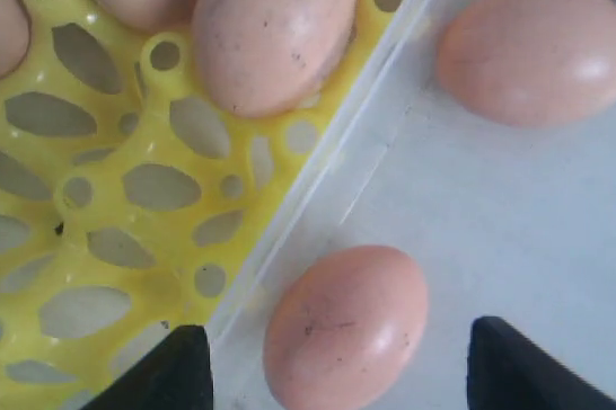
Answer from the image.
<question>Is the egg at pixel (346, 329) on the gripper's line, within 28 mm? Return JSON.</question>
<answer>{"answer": true}</answer>
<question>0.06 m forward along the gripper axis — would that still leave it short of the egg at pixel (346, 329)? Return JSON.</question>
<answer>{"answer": false}</answer>
